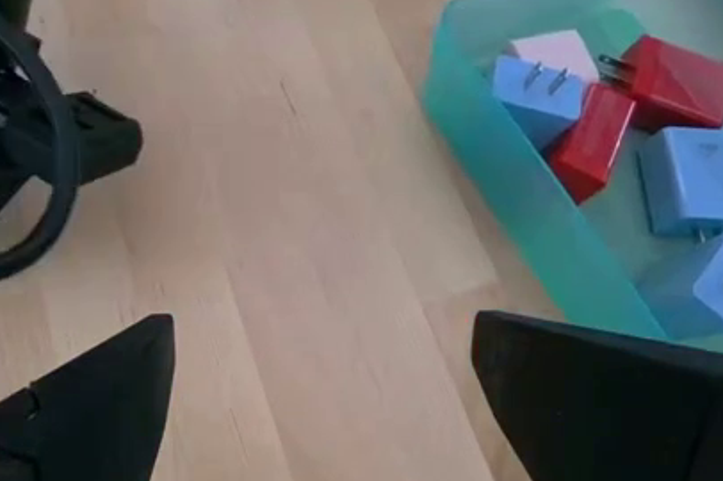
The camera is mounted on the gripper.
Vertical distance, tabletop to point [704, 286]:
56 mm.
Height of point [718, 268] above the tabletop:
56 mm.
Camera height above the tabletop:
298 mm.
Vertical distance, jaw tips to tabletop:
189 mm.
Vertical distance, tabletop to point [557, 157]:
44 mm.
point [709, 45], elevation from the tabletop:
21 mm.
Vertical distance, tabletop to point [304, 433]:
0 mm.
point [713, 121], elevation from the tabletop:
29 mm.
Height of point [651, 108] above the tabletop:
23 mm.
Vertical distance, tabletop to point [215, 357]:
0 mm.
